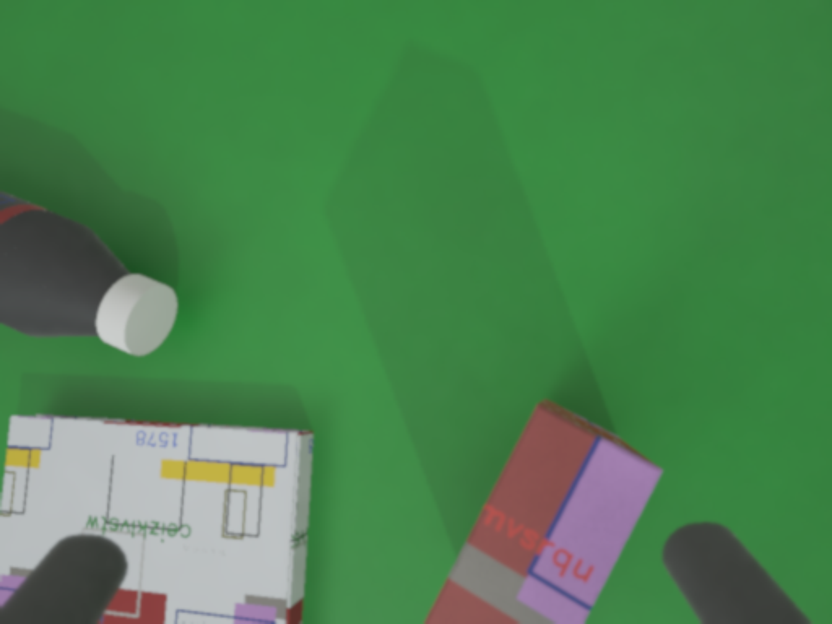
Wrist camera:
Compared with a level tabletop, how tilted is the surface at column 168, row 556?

0°.

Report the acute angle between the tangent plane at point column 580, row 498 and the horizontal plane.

0°.

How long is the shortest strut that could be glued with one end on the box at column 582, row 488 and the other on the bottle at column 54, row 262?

14.8 centimetres.

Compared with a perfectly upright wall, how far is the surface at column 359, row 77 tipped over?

90°.

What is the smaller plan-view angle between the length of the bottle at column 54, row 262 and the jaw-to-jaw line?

23°.

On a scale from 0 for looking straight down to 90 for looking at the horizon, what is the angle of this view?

14°.

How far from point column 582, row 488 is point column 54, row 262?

21.6 centimetres.

